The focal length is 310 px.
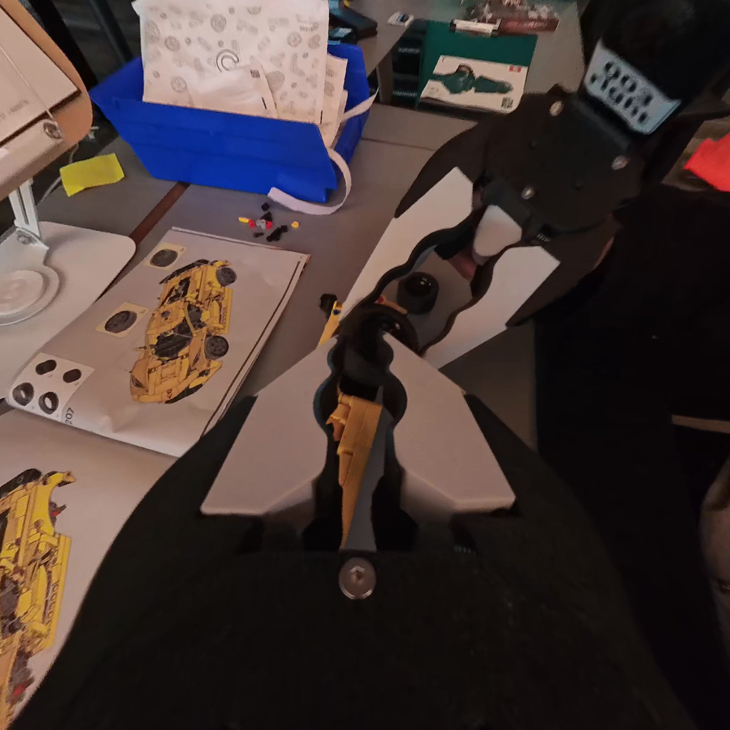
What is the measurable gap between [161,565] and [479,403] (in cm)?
8.4

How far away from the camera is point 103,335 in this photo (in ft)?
1.000

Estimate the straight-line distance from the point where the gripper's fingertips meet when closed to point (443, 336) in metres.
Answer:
0.044

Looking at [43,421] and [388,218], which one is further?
[388,218]

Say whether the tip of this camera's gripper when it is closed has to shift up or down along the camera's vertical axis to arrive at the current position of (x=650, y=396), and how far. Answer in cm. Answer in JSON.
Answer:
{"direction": "down", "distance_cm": 4.2}

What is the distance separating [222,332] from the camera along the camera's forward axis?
0.318 metres

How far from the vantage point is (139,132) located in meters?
0.383

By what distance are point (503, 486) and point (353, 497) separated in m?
0.093

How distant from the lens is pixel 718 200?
0.817ft

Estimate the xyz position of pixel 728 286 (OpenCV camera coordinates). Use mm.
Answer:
(304, -65, 256)

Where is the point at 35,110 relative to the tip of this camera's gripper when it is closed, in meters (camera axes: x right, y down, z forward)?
(-0.273, -0.196, 0.101)

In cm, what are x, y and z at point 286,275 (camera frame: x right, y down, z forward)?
(-9.3, -10.5, 36.2)

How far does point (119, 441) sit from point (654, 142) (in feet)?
3.762

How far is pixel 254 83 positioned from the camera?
15.24 inches

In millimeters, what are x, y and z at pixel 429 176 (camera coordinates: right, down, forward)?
(34, -100, 162)

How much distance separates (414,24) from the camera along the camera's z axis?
734 mm

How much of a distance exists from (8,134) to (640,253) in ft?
1.728

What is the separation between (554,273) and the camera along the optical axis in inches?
6.03

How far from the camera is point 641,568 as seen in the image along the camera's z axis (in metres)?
0.208

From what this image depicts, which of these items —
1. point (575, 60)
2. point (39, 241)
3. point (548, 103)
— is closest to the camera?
point (548, 103)

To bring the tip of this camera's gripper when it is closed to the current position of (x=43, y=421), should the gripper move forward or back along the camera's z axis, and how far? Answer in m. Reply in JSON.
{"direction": "forward", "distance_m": 0.115}

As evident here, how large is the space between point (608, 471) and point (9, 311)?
0.589m

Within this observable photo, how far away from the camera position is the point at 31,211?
319mm

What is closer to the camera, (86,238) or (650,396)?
(650,396)

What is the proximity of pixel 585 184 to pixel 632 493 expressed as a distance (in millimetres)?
223

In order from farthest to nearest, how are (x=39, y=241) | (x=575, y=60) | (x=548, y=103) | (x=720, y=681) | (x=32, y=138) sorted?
(x=575, y=60), (x=39, y=241), (x=32, y=138), (x=720, y=681), (x=548, y=103)

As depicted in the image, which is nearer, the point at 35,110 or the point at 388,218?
the point at 35,110
